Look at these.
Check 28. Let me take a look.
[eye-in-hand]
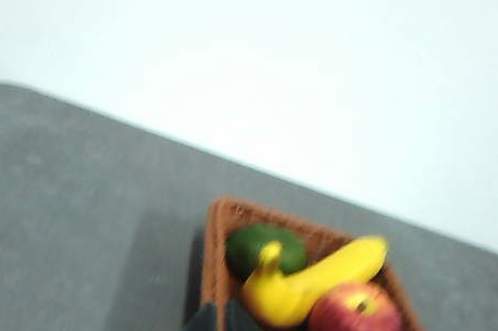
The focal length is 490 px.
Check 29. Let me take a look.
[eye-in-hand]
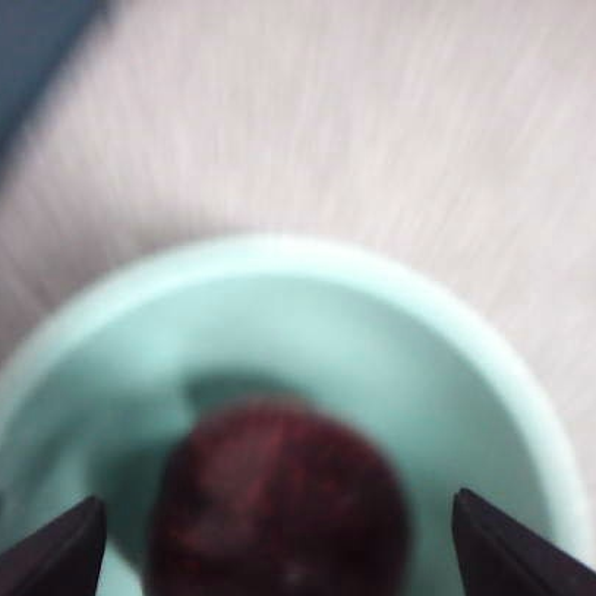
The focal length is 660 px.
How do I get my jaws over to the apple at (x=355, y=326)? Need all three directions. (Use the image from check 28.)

0.100 m right, 0.150 m down and 0.211 m forward to get there.

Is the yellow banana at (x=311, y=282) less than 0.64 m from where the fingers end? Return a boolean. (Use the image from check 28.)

True

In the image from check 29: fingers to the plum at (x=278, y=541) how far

Around 0.005 m, I'd say.

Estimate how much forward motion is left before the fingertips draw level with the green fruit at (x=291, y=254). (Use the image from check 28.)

0.309 m from the fingertips.

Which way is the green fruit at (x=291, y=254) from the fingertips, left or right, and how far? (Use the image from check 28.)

That's 0.065 m right.

